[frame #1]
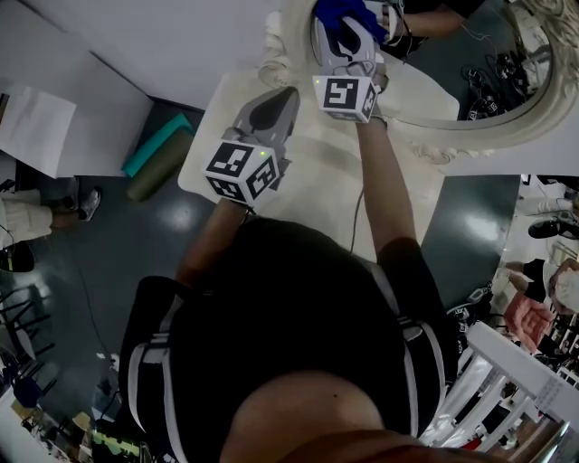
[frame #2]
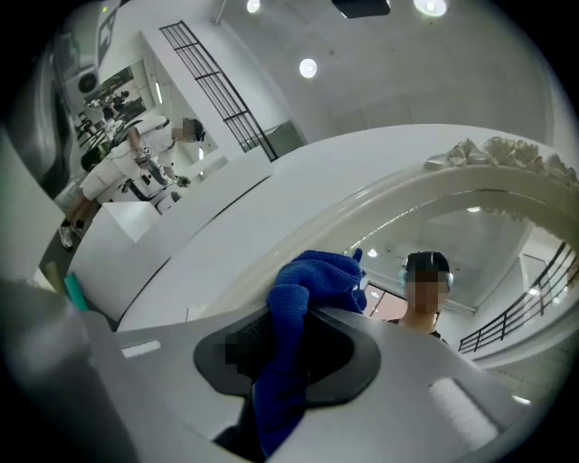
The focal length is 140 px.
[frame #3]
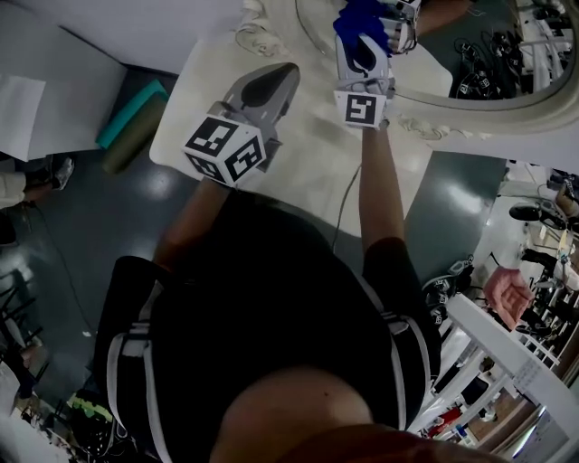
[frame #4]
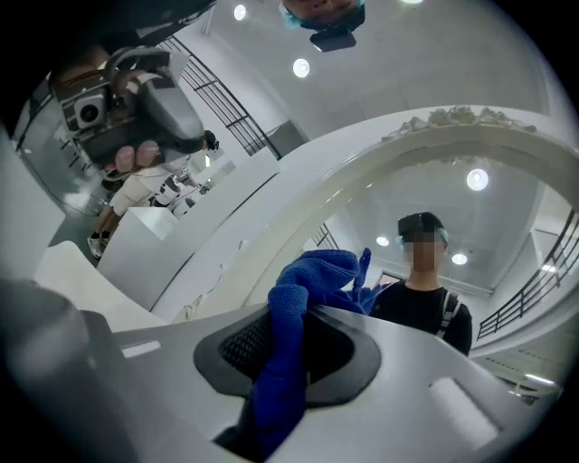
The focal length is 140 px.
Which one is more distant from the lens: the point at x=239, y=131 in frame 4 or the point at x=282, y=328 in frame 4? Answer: the point at x=239, y=131 in frame 4
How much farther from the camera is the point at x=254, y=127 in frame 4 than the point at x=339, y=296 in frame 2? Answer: 3.13 meters
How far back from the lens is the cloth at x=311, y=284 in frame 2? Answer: 0.10 meters
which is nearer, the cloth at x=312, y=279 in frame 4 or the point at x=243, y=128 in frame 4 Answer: the cloth at x=312, y=279 in frame 4
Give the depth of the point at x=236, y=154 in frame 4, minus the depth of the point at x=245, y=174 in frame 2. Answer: 2.11 meters
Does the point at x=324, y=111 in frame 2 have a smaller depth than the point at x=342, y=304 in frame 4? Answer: no
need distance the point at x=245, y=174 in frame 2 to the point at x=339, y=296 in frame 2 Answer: 1.12 meters
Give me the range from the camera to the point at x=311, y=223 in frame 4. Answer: 0.25 meters
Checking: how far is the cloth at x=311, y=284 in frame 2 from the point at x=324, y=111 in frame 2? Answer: 4.49 meters
